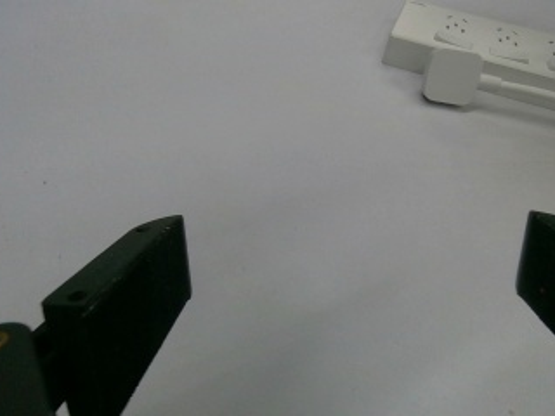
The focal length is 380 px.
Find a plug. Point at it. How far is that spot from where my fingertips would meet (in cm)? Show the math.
Where the fingertips would meet: pixel (346, 233), depth ≈ 11.4 cm
Plug: pixel (453, 78), depth ≈ 26.6 cm
Forward = object depth - fingertip depth = 26.6 - 11.4 = 15.2 cm
Right of the fingertips ≈ 8.9 cm
Down from the fingertips ≈ -9.9 cm
Distance = √(forward² + right² + down²) = √(15.2² + 8.9² + (-9.9)²) = 20.2 cm
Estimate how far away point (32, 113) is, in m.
0.221
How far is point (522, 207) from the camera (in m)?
0.215
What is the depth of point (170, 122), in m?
0.230
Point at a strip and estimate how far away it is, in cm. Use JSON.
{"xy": [538, 65], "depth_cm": 28.5}
